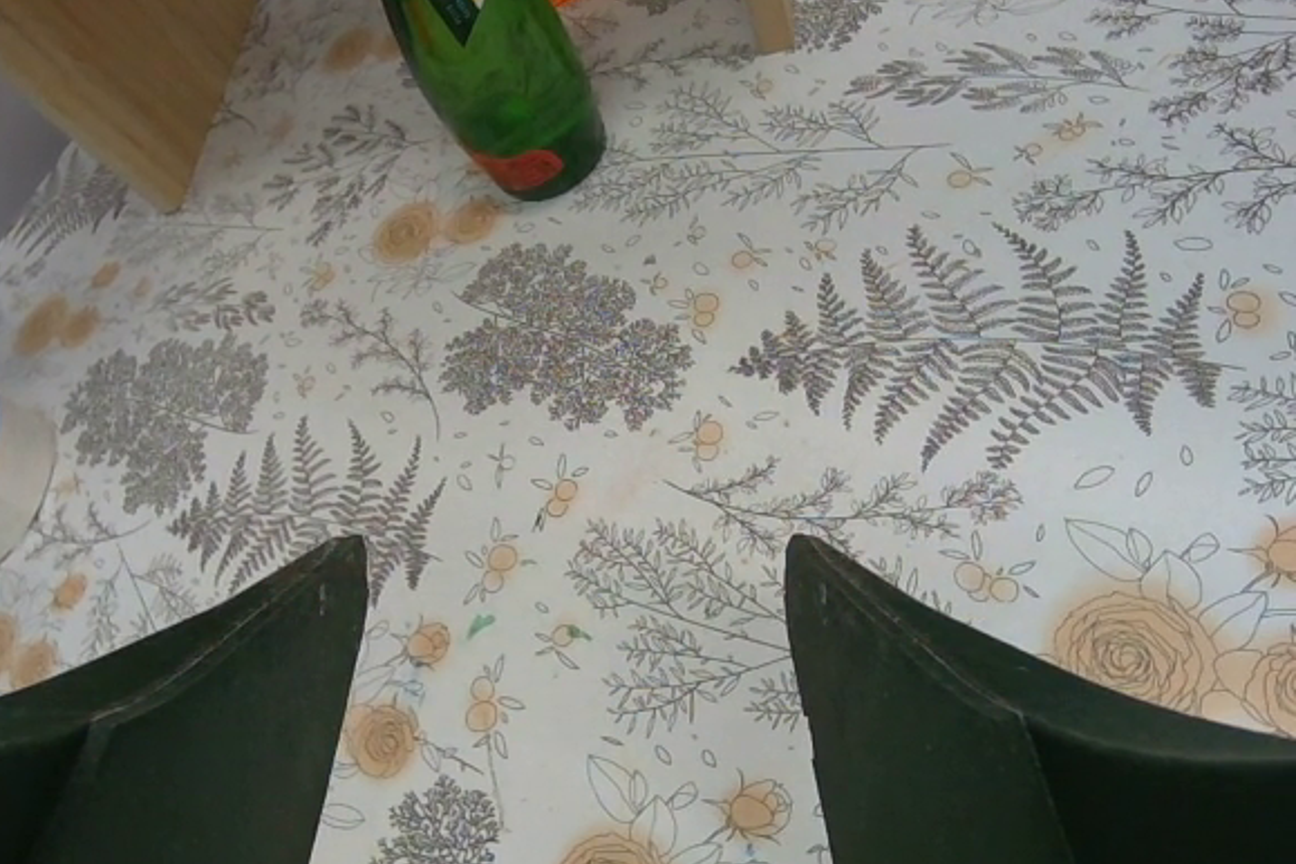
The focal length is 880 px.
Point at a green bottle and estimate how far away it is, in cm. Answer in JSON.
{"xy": [493, 57], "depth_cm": 35.2}
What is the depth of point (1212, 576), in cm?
25.0
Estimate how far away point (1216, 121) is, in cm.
30.8
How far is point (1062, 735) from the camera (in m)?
0.07
